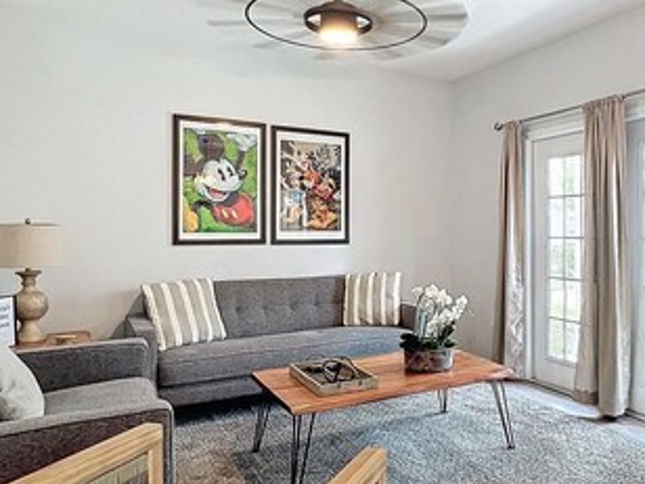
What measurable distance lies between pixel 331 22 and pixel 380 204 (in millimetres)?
2549

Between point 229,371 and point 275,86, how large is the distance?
231 cm

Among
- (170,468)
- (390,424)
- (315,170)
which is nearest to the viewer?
(170,468)

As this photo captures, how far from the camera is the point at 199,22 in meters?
4.07

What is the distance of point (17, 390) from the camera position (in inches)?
99.5

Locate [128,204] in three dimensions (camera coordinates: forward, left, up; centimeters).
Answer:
(452, 131, 28)

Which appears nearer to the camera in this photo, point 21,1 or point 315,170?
point 21,1

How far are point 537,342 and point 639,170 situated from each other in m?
1.64

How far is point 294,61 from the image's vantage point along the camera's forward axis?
4738 millimetres

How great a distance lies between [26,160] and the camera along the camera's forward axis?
4.30 meters

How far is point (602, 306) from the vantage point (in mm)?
3374

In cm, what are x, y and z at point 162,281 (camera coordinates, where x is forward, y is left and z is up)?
(456, 110, -29)

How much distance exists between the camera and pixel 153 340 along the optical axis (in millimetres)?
3866

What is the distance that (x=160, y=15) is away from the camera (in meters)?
4.03

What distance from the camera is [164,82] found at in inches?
180

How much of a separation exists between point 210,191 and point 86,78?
1.10m

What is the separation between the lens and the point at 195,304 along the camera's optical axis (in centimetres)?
431

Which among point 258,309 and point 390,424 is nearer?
point 390,424

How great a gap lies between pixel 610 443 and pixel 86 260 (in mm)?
3677

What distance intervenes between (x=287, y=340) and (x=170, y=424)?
1973 mm

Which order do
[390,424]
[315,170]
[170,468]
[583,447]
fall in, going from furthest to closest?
[315,170] → [390,424] → [583,447] → [170,468]

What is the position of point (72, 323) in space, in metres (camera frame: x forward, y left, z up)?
(4.38, 1.62, -0.55)

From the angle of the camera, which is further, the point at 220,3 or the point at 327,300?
the point at 327,300
